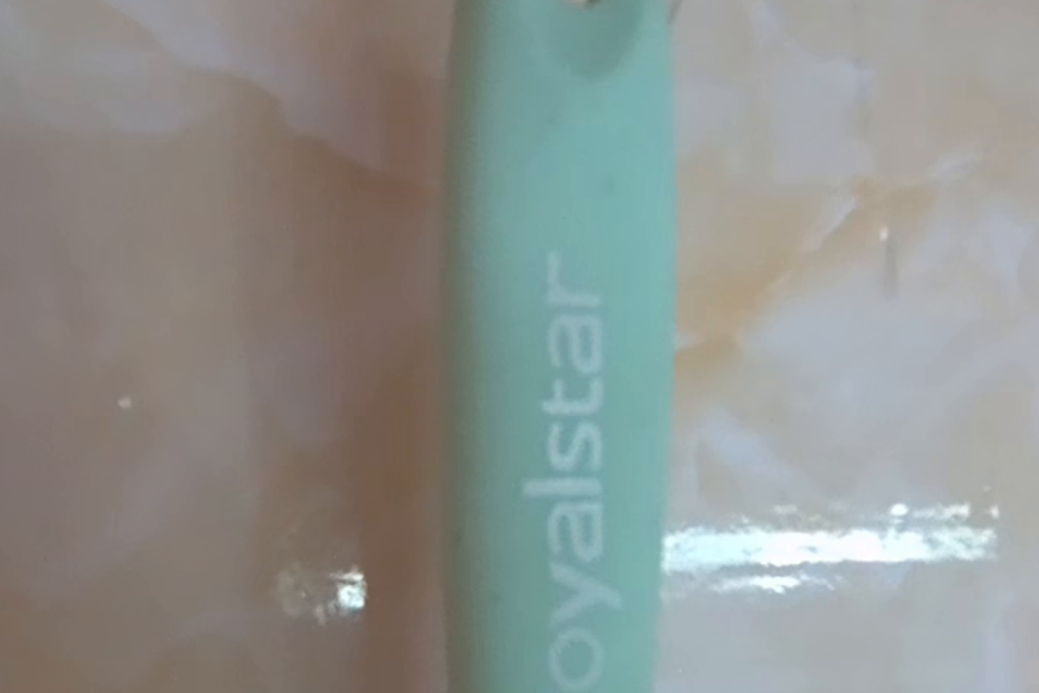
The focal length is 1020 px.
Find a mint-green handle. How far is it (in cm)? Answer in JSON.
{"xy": [555, 69], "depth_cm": 8.2}
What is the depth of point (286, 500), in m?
0.095
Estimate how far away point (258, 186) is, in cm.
9.5
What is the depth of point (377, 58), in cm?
9.9
